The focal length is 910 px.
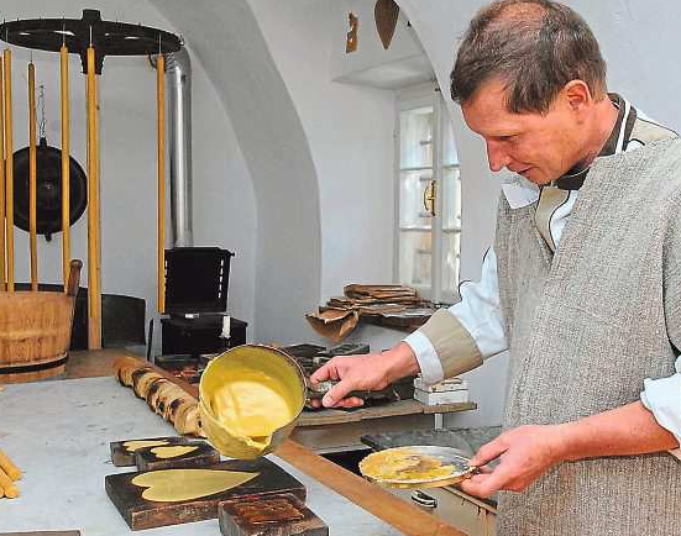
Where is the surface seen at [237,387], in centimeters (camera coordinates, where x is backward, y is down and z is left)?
(-171, 22, 19)

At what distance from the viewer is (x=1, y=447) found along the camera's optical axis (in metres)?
2.07

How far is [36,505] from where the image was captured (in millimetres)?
1681

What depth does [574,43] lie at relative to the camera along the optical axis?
140 cm

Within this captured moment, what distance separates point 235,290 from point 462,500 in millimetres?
3502

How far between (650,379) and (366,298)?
3.39 m

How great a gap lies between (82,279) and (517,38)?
456 centimetres

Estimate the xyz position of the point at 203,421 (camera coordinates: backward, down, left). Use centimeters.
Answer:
(-157, 26, 24)

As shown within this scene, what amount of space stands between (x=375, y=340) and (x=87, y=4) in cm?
277

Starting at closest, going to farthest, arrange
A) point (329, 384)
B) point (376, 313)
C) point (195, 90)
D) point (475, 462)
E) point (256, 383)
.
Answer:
point (475, 462), point (256, 383), point (329, 384), point (376, 313), point (195, 90)

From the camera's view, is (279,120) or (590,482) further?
(279,120)

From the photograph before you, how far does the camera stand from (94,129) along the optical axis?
3.02m

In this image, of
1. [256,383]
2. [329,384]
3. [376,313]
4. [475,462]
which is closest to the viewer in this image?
[475,462]

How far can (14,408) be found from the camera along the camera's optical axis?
2440 mm

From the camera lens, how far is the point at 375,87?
5.34 m

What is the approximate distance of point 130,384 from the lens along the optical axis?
269cm

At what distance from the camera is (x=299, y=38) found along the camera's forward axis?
5.12 meters

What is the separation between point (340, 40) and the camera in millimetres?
5140

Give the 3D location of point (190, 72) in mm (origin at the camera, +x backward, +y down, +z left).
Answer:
(-5646, -1208, 922)

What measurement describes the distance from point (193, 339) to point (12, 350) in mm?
2126

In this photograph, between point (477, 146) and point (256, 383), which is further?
point (477, 146)

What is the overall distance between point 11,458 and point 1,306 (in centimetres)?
84

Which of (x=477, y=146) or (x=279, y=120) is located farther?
(x=279, y=120)
